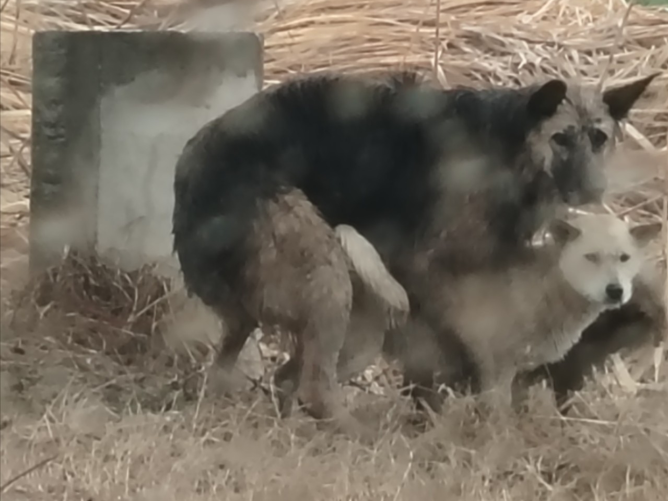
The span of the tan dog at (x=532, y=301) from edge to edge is 0.20 meters.
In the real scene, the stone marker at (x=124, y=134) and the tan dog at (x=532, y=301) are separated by 0.87 meters, point to point.
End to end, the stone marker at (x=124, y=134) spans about 0.55 meters.
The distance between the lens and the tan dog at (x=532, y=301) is 3.67 meters.
